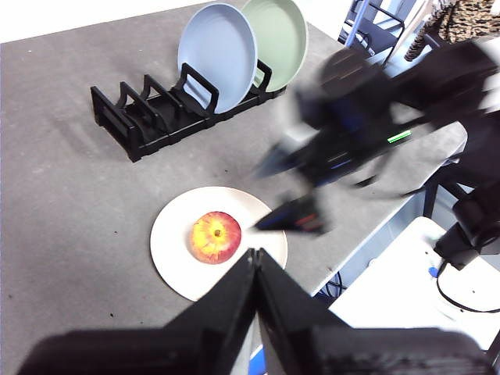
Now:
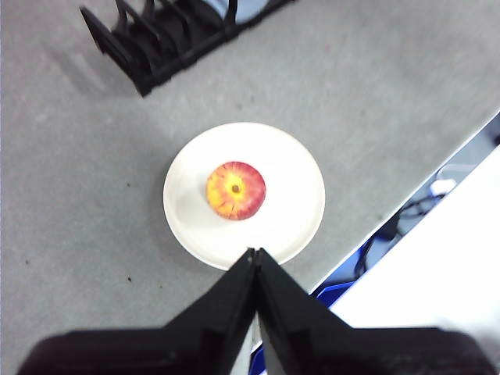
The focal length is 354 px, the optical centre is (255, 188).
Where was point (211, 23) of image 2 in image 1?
[195, 112]
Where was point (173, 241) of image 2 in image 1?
[154, 282]
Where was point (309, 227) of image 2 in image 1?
hidden
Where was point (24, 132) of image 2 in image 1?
[20, 181]
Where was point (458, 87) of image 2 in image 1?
[381, 175]
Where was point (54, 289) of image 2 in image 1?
[36, 322]
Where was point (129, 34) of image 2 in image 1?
[126, 112]
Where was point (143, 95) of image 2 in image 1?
[133, 161]
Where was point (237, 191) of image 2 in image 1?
[218, 234]
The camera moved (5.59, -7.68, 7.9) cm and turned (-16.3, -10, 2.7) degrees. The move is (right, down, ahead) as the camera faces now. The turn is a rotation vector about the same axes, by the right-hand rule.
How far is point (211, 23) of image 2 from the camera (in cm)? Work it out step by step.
Same point in image 1: (195, 112)
Lens distortion: small
Without the rotation = (195, 112) rotated by (16.3, 10, -2.7) degrees = (248, 0)
Disparity in x = 248 - 211 = 37 px
Pixels from centre = 248 - 255 = -7 px
Depth = (focal length * move right - pixels from centre * move ahead) / disparity = (354 * 5.59 - (-7) * 7.9) / 37 = (1978.86 - (-55.3)) / 37 = 2034.16 / 37 = 55.0 cm
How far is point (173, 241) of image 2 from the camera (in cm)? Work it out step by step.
Same point in image 1: (154, 282)
Lens distortion: small
Without the rotation = (154, 282) rotated by (16.3, 10, -2.7) degrees = (223, 181)
Disparity in y = 181 - 241 = -60 px
Pixels from centre = 181 - 188 = -7 px
Depth = (focal length * move down - pixels from centre * move ahead) / disparity = (354 * (-7.68) - (-7) * 7.9) / (-60) = (-2718.72 - (-55.3)) / (-60) = -2663.42 / (-60) = 44.4 cm
